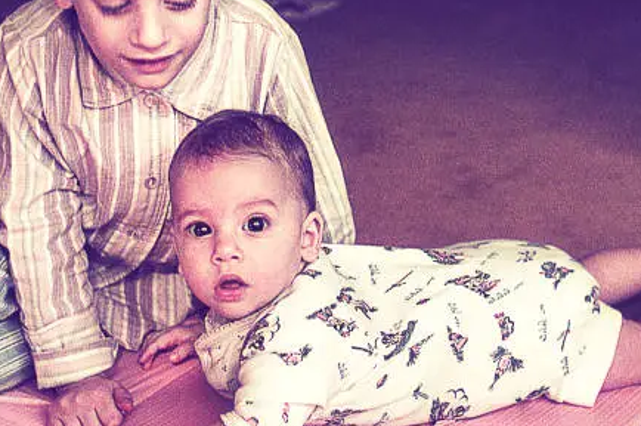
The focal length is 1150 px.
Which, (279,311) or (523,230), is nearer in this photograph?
(279,311)

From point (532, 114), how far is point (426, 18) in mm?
640

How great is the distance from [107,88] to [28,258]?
0.19 meters

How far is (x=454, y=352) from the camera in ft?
3.55

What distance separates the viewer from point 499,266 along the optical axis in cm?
115

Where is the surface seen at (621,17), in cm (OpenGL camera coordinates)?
(63, 41, -240)

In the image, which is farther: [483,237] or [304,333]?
[483,237]

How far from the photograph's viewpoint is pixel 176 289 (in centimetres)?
129

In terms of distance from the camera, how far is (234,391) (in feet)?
3.63

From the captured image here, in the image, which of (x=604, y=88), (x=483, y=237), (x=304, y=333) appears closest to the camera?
(x=304, y=333)

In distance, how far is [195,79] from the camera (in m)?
1.20

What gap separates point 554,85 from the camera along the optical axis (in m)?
2.07

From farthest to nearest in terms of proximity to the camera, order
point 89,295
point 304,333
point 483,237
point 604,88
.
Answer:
point 604,88 > point 483,237 > point 89,295 > point 304,333

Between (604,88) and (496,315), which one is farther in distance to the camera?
(604,88)

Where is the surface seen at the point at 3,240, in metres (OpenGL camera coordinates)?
(-0.33, -0.03, -1.20)

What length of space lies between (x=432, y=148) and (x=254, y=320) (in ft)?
2.71

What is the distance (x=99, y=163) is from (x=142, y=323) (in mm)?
205

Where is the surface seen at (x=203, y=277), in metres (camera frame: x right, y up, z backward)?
(-0.11, -0.06, -1.05)

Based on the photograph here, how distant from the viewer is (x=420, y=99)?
2053mm

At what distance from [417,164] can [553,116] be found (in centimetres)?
30

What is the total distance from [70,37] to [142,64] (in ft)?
0.42

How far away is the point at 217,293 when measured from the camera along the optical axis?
1050 mm

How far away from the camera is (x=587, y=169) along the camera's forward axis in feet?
5.62
